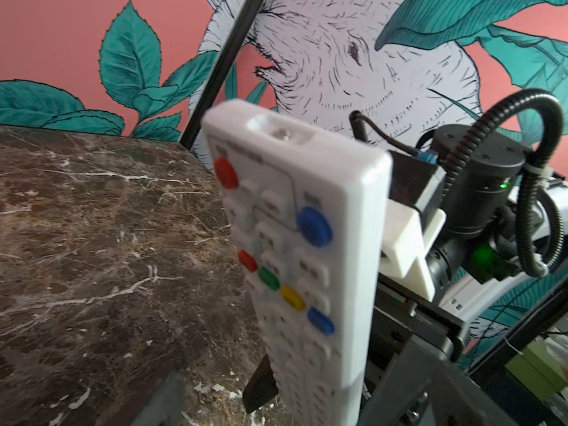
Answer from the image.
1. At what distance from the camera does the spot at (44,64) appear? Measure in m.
0.566 m
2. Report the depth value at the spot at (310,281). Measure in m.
0.071 m
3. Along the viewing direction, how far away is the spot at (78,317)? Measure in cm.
35.2 cm
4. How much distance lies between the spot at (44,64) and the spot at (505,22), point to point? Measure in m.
0.921 m
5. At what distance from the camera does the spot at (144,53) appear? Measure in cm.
69.7 cm
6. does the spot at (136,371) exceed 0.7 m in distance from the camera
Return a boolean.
false
